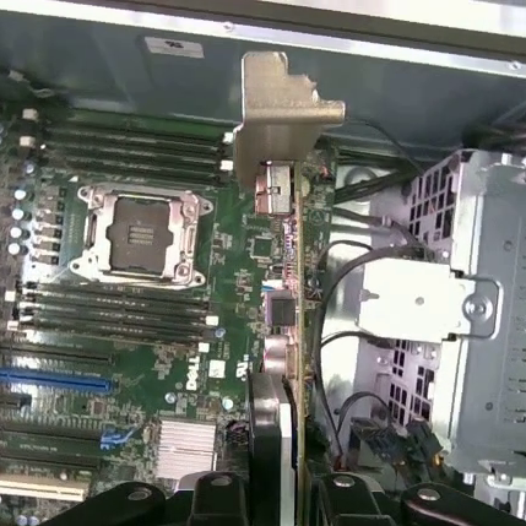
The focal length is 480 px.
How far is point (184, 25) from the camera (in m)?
0.22
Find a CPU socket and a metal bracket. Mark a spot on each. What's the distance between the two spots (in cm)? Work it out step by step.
CPU socket: pixel (142, 229), depth ≈ 36.7 cm
Metal bracket: pixel (286, 115), depth ≈ 12.0 cm
Gap across the image ≈ 9.1 cm
Depth gap = 36.7 − 12.0 = 24.7 cm
Distance = √(gap across the image² + depth gap²) = √(9.1² + 24.7²) = 26.3 cm
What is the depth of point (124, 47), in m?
0.26
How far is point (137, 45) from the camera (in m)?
0.26
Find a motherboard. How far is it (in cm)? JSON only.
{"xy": [118, 285], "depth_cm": 36.7}
